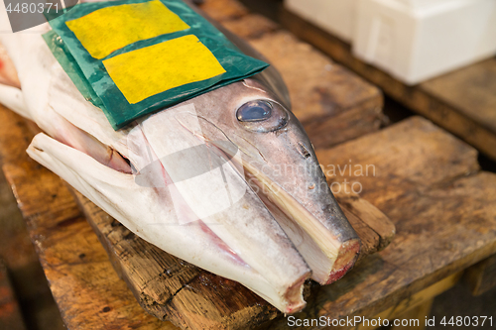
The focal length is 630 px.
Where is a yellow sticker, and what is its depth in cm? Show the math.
Pixel: (162, 67)
Endpoints: (111, 77), (214, 56)
Size in the image = √((214 − 111)² + (77 − 56)²) = 105 px
Real size ≈ 16.0 cm
Distance from the camera = focal length × real size / size in the image = 630 × 16.0 / 105 = 96.0 cm
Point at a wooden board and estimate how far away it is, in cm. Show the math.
Pixel: (198, 285)
Endpoints: (124, 279), (392, 238)
Size in the image = √((392 − 124)² + (279 − 238)²) = 271 px
Real size ≈ 40.0 cm
Distance from the camera = focal length × real size / size in the image = 630 × 40.0 / 271 = 93.0 cm
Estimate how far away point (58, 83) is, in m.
0.995
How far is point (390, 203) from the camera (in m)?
1.159
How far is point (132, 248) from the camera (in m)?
0.974
